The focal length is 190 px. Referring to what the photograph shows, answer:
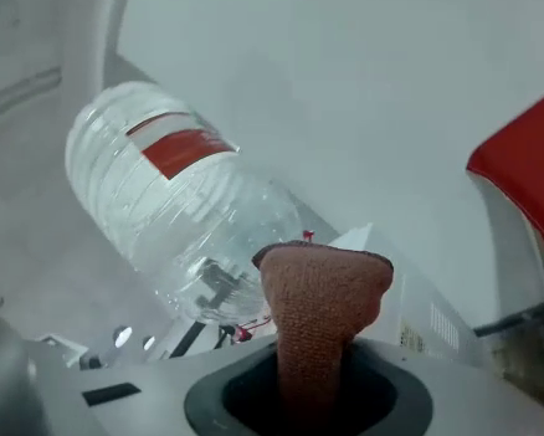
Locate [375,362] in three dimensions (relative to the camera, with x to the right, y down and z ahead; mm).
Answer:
(40, 59, 55)

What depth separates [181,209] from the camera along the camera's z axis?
0.214 m

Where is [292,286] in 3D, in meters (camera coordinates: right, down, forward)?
(0.009, 0.031, 0.081)

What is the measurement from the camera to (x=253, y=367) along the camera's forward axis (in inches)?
2.47

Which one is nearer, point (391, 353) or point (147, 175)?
point (391, 353)

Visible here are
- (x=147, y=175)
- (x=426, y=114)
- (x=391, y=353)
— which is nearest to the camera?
(x=391, y=353)

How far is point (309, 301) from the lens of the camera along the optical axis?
7.6 centimetres

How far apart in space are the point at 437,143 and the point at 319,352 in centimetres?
44.8

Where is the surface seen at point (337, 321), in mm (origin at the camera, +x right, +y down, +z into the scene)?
(27, 45, 70)

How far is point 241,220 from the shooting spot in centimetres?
21.3

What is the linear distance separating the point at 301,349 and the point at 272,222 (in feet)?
0.531

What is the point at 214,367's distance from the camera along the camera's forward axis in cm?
6.3

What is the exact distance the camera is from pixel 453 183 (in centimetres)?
29.9

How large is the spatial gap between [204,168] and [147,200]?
0.078 m

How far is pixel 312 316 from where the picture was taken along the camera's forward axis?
72 mm

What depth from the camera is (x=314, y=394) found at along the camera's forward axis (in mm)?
63

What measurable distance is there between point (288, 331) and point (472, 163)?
1.535ft

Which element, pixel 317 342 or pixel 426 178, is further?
pixel 426 178

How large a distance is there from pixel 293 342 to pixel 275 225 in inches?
6.22

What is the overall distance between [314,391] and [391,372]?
0.038m

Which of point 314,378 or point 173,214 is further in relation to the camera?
point 173,214

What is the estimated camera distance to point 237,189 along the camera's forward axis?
222mm

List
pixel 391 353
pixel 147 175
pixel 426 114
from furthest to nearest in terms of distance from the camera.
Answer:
pixel 426 114
pixel 147 175
pixel 391 353
